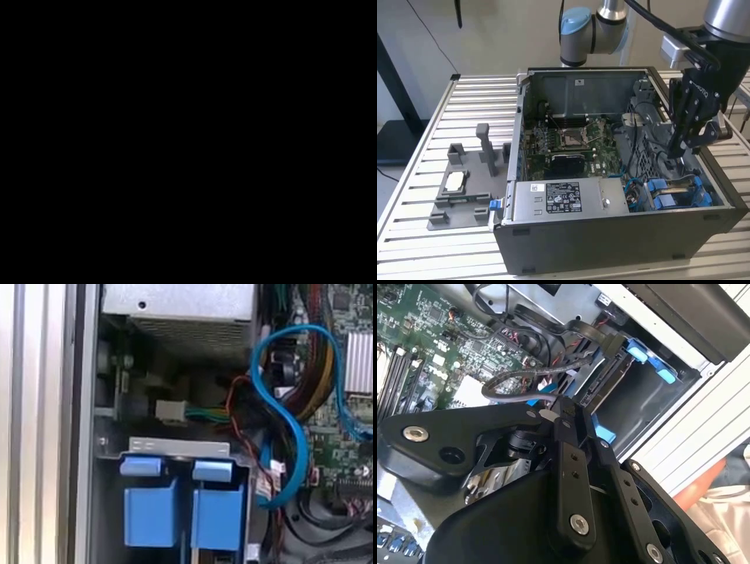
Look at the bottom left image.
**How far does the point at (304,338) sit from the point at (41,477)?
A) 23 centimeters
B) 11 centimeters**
A) 23 centimeters

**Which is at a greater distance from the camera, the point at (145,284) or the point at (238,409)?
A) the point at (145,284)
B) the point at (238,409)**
B) the point at (238,409)

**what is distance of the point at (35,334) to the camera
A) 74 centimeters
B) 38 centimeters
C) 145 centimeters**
B) 38 centimeters

